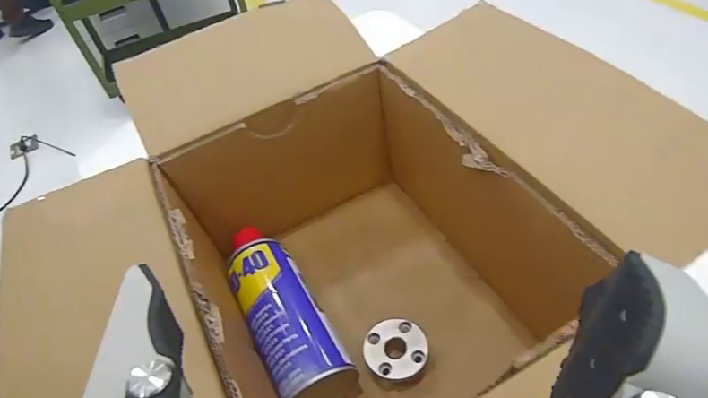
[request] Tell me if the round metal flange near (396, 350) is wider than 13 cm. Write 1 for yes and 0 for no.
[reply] 0
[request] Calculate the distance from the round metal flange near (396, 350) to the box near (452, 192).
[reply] 15.4 cm.
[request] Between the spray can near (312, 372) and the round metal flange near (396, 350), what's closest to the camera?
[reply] The spray can.
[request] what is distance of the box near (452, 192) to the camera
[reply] 40.1 cm.
